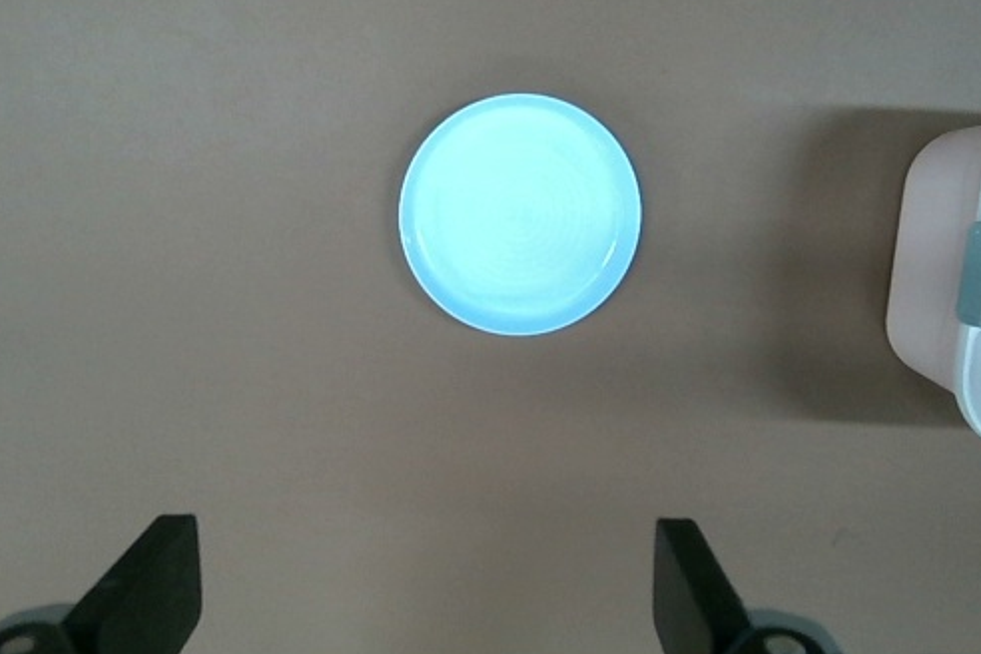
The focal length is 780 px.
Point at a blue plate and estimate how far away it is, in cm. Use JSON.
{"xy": [519, 212], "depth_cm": 60.8}
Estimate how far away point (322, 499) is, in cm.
64.5
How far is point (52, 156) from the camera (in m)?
0.598
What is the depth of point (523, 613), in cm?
66.5
